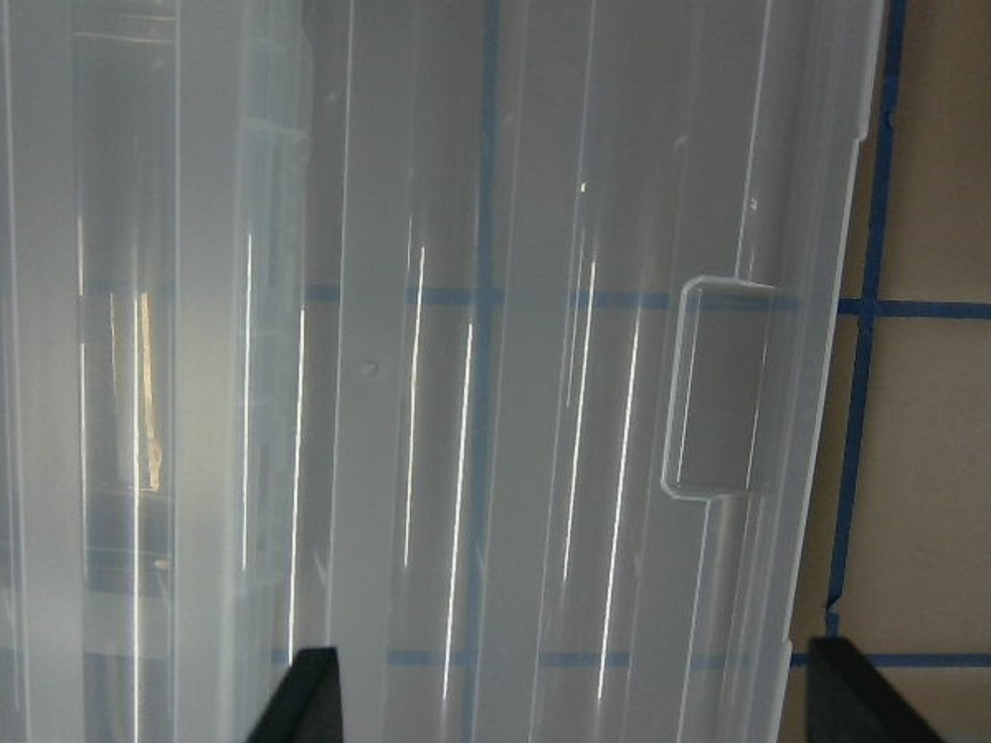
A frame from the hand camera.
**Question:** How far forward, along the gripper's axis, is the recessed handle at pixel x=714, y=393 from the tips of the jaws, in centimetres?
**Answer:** 32.8 centimetres.

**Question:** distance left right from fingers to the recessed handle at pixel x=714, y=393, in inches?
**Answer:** Right by 4.5 inches.

